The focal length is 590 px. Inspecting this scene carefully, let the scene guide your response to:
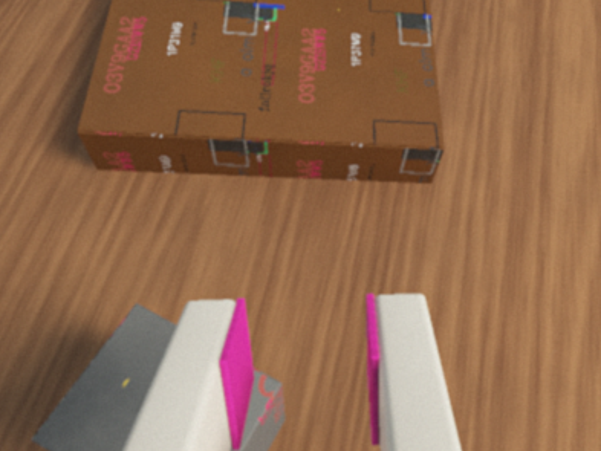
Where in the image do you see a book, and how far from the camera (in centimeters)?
[265, 77], 33.9 centimeters

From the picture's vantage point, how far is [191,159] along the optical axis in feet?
1.102

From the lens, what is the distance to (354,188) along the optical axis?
1.131 feet

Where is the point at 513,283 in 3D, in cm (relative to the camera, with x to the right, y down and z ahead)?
(11.7, 3.2, 31.5)

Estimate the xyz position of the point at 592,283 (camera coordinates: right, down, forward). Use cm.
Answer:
(16.4, 3.2, 31.6)

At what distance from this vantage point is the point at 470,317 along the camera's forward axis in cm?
30.6

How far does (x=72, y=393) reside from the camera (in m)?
0.217

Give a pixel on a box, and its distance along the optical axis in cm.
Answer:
[120, 396], 21.7 cm

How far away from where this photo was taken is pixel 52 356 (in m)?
0.297

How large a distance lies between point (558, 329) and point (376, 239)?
109 mm

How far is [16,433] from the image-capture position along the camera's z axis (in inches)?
11.00

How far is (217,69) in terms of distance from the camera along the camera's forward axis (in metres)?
0.341

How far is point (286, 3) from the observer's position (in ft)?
1.208

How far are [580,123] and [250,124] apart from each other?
216mm
